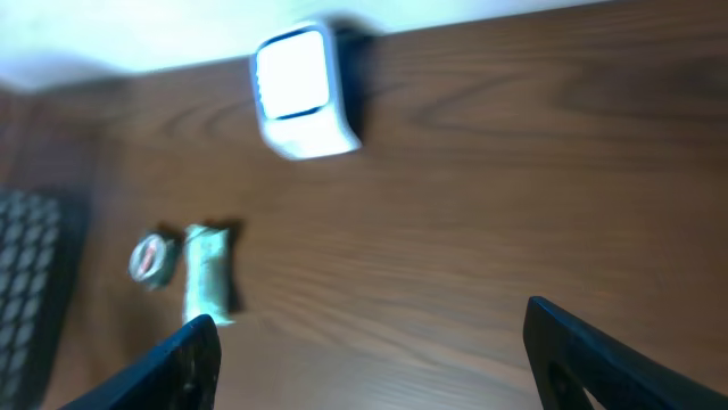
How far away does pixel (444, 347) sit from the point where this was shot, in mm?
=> about 338 millimeters
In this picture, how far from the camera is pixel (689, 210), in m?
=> about 0.282 meters
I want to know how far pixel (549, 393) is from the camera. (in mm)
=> about 84 millimeters
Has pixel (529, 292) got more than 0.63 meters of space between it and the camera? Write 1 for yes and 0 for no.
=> 0
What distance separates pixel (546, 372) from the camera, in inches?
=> about 3.3 inches
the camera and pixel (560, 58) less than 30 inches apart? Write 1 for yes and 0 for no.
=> 1
